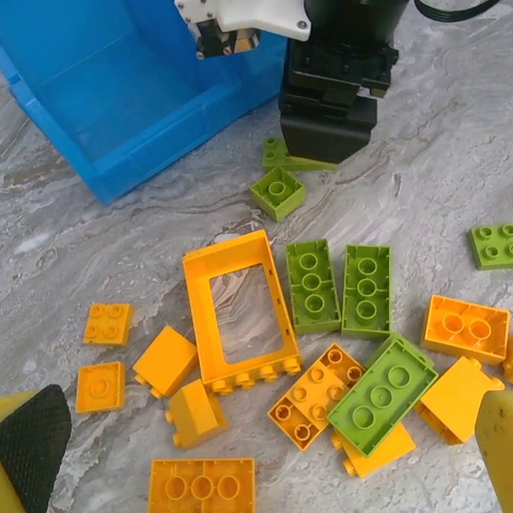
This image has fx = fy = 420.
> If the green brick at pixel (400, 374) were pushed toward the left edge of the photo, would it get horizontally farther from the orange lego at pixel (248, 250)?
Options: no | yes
no
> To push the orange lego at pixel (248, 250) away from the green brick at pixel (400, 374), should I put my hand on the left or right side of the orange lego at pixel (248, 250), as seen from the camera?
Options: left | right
right
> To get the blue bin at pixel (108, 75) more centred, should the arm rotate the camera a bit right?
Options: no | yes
no
